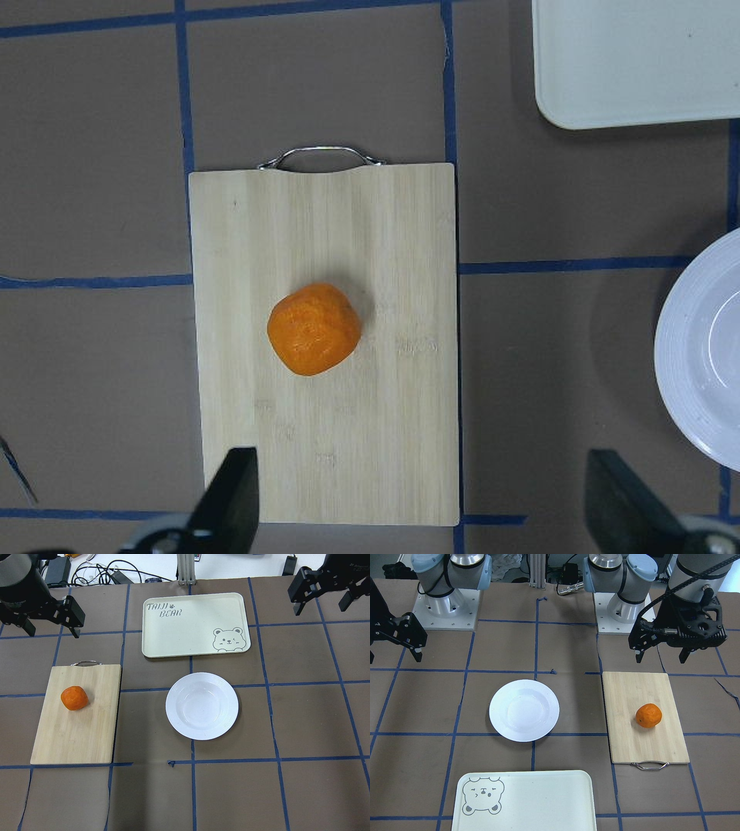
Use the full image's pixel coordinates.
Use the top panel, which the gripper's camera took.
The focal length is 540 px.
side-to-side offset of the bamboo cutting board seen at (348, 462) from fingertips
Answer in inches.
1.5in left
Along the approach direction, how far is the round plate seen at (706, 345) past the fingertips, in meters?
roughly 0.301m
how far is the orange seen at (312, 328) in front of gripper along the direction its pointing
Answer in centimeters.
roughly 26.3cm
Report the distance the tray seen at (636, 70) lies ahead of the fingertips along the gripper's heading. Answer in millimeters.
roughly 323mm
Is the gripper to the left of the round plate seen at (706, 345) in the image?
yes
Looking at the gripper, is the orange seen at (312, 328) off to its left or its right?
left
